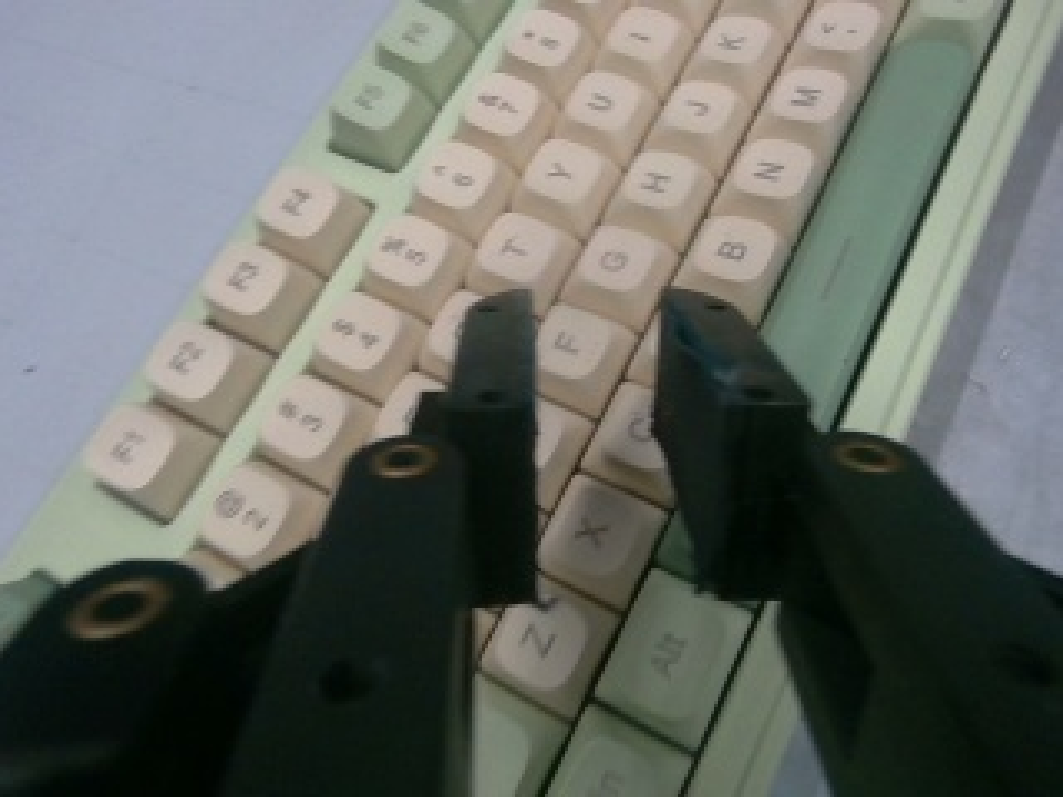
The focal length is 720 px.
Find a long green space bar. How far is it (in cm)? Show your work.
Pixel: (865, 217)
Opposite edges: (821, 198), (910, 235)
Span in pixels = sqrt((910 - 821)^2 + (235 - 198)^2) = 96 px
True span: about 1.7 cm
Distance from the camera = focal length * true span / span in pixels = 720 * 1.7 / 96 = 12.8 cm
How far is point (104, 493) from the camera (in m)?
0.139
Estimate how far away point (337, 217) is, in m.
0.147
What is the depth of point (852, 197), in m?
0.132
